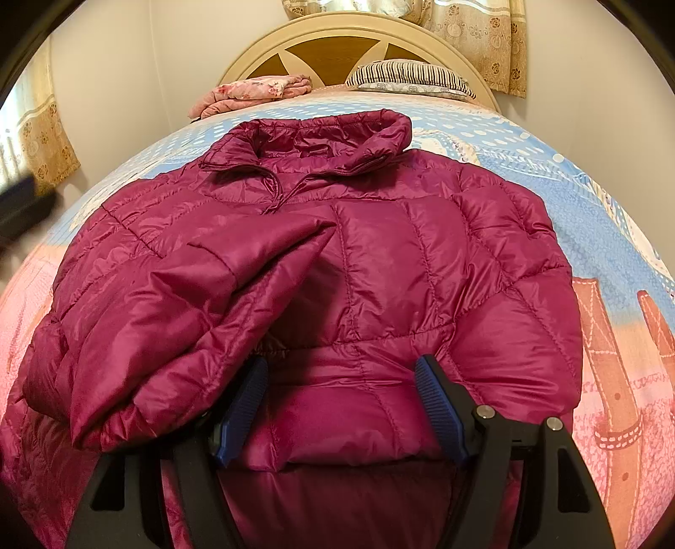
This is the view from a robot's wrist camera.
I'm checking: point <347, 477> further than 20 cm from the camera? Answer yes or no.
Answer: No.
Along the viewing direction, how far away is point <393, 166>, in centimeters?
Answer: About 20.8 cm from the camera.
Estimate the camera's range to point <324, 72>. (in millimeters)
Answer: Depth: 1143 mm.
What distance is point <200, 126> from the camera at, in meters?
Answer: Estimated at 0.754 m.
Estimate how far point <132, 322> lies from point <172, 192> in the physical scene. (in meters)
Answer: That's roughly 0.242 m.
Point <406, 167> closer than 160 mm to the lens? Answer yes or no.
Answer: No.
